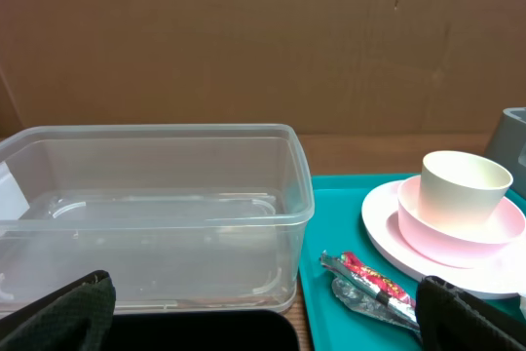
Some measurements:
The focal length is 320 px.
Project the fingertip-to-white cup vector onto the approach axis: how long is it? 18.0 centimetres.
Project the fingertip-to-pink bowl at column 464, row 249 vector onto the approach axis: how long is it? 15.5 centimetres.
Project the fingertip-to-pink plate at column 494, row 281 vector onto the approach axis: how long is it? 14.1 centimetres.
Should the hand be moved left or right to match up with the white cup? Right.
Measure the sideways offset of the pink plate at column 494, row 281 from the jaws. Right 20.5 centimetres.
